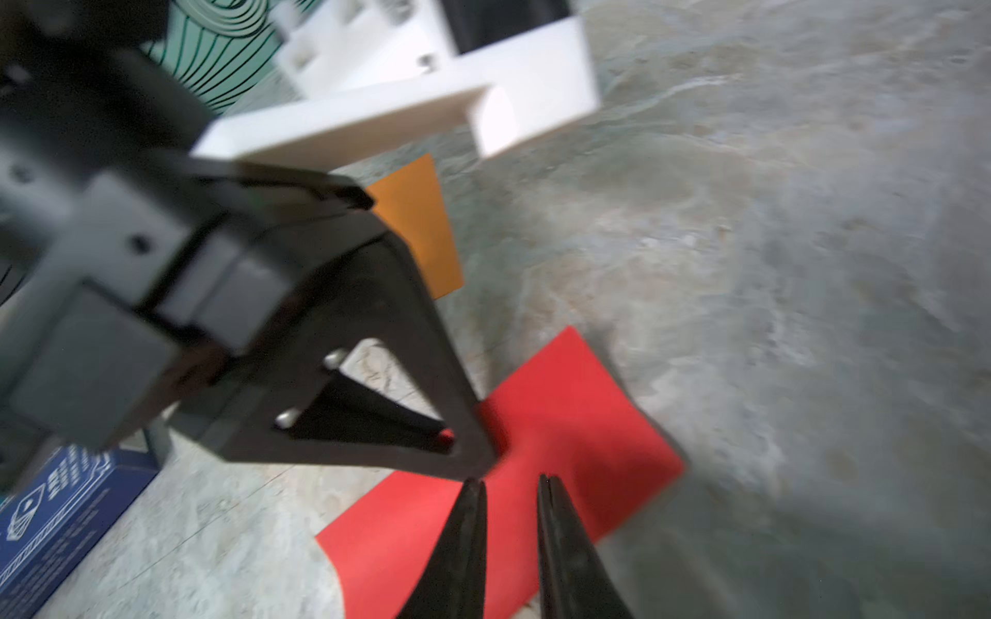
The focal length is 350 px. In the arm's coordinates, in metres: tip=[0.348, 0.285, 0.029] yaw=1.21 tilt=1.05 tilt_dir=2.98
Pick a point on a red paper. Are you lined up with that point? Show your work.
Red paper: pixel (569, 428)
Where the gripper would land, going straight down: (531, 510)
Offset right in the picture ≈ 0.015 m
Offset up in the picture ≈ 0.024 m
Picture right, in the arm's axes = (cos(yaw), sin(yaw)) = (cos(1.21), sin(1.21)) = (0.353, 0.936)
Picture up, in the arm's axes = (-sin(yaw), cos(yaw)) = (-0.936, 0.353)
Move = offset right · picture right + offset up · picture up = 0.015 · (0.353, 0.936) + 0.024 · (-0.936, 0.353) = (-0.017, 0.023) m
Goal = tip + move = (0.348, 0.285) + (-0.017, 0.023) = (0.331, 0.308) m
Distance to move = √((-0.017)² + 0.023²) = 0.029 m
Lined up (within 0.02 m)? 0.029 ≥ 0.02, so no
